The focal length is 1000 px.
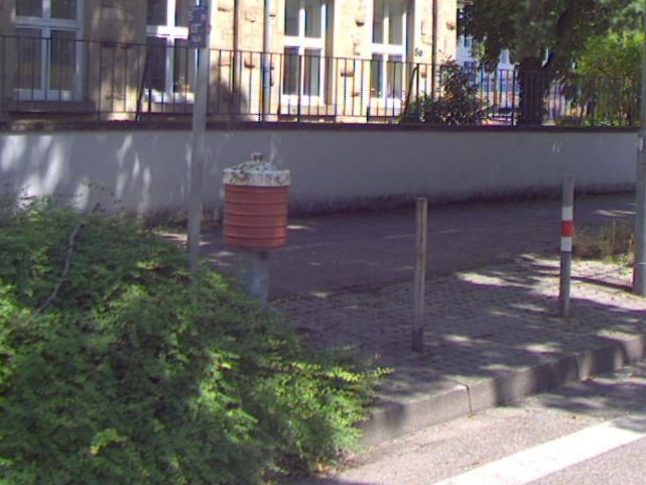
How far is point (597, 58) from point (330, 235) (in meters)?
8.74

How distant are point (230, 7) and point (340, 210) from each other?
7.39 meters

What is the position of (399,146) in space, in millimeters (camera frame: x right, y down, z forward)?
(926, -1128, 12144)

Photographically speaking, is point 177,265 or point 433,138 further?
point 433,138

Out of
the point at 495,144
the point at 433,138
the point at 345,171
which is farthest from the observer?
the point at 495,144

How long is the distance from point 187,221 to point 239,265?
2830 mm

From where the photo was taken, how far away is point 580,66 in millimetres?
17799

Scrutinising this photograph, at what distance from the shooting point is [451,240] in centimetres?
975

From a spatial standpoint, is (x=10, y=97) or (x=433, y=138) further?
(x=10, y=97)

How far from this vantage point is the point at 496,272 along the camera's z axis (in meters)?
8.25

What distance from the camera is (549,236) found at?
10.1 metres

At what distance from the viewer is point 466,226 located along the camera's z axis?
1084 centimetres

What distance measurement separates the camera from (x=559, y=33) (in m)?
29.1

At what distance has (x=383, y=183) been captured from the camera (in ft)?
39.4

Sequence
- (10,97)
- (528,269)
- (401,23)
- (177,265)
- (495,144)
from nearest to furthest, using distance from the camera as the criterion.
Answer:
(177,265), (528,269), (495,144), (10,97), (401,23)

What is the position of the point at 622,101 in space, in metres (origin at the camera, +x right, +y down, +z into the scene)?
(5.06, -2.32, 17.12)

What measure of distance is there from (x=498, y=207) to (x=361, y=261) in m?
4.62

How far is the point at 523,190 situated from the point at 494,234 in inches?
153

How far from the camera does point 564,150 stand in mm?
14515

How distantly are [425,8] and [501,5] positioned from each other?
34.7 ft

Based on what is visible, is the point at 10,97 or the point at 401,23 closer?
the point at 10,97

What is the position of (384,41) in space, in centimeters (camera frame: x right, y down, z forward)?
(128, -404, 2074)

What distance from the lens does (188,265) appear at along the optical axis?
795 centimetres
